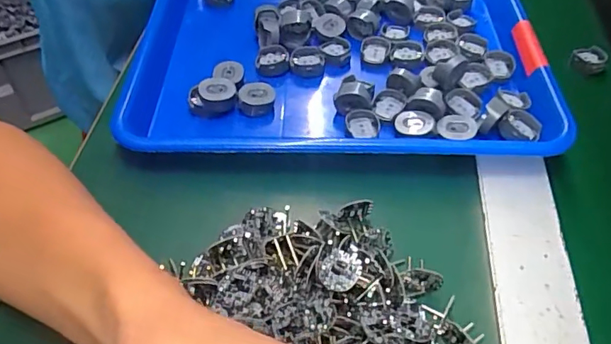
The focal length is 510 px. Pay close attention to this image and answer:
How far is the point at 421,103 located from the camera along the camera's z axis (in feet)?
1.25

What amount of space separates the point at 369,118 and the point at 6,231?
250mm

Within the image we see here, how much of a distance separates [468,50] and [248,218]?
0.25m

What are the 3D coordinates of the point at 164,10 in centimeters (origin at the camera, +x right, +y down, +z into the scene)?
(-14.1, -16.2, 50.5)

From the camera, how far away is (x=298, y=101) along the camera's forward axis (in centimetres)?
42.0

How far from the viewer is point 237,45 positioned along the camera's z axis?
562mm

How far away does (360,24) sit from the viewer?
454 millimetres

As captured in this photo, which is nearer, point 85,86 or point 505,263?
point 505,263

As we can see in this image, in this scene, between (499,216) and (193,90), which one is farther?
(193,90)

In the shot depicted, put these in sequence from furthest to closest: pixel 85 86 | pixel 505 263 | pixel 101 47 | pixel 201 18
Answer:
1. pixel 85 86
2. pixel 101 47
3. pixel 201 18
4. pixel 505 263

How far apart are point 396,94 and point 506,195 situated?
0.361 feet

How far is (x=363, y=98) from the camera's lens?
15.20 inches

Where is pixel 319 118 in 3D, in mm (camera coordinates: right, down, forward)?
(11, -44, 419)

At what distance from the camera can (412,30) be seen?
45.6 cm

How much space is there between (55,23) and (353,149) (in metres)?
0.48

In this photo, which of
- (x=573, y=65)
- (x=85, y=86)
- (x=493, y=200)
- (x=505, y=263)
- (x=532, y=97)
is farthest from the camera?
(x=85, y=86)

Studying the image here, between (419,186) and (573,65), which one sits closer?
(419,186)

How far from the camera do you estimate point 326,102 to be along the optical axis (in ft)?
1.39

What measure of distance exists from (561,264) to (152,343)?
262mm

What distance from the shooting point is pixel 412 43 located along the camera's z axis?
43.9cm

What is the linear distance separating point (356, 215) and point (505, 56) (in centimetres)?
20.7

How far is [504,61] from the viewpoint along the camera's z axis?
0.43m

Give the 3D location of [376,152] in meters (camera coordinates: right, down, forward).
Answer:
(0.052, -0.015, 0.375)
